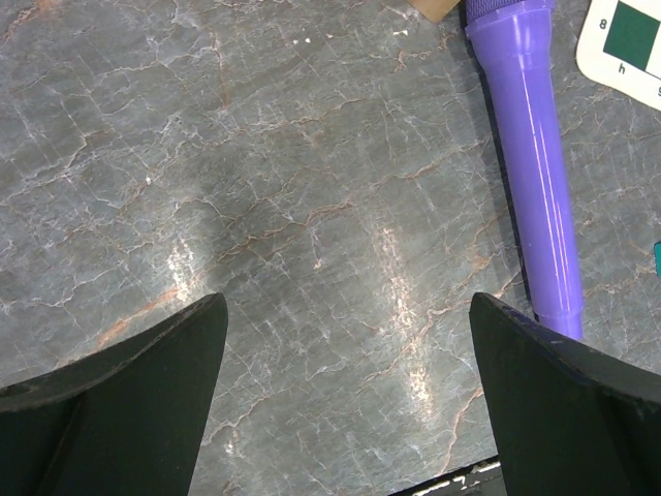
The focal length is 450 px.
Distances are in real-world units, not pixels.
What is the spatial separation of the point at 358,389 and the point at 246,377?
70mm

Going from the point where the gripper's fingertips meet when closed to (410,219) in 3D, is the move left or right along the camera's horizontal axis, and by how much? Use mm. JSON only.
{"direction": "right", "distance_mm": 45}

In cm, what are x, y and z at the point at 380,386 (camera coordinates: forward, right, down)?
(28.4, 3.2, 8.9)

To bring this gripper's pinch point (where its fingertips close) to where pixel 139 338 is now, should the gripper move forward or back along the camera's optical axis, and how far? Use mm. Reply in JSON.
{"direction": "back", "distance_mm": 44}

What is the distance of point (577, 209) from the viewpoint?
30.0 centimetres

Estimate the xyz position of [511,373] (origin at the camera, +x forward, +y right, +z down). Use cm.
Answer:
(10.9, 4.6, 3.2)

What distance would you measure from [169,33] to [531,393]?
0.829 ft

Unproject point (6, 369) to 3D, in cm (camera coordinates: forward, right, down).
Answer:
(24.8, -17.4, 6.6)

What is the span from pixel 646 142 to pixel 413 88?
0.18 metres

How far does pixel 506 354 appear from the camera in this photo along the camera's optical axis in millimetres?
113

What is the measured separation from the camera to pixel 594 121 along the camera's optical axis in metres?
0.30

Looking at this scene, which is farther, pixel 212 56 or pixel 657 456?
pixel 212 56

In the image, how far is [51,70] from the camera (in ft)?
0.80

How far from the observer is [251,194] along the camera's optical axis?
263 mm

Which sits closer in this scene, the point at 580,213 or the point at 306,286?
the point at 306,286

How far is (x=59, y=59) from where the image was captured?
243 mm

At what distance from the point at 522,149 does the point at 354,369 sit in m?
0.17

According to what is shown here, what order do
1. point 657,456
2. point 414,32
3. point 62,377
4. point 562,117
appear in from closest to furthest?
point 657,456, point 62,377, point 414,32, point 562,117

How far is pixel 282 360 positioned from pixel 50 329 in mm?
128

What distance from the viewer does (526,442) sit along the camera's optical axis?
10.1 centimetres

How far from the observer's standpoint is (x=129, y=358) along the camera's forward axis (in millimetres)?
92

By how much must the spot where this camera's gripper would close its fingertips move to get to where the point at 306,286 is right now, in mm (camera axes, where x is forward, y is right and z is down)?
(123, -20, 4)

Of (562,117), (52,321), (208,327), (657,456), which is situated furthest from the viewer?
(562,117)

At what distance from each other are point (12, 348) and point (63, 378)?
0.685ft

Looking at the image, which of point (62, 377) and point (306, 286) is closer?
point (62, 377)

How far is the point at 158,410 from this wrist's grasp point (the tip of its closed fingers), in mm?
69

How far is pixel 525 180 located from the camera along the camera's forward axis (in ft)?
0.86
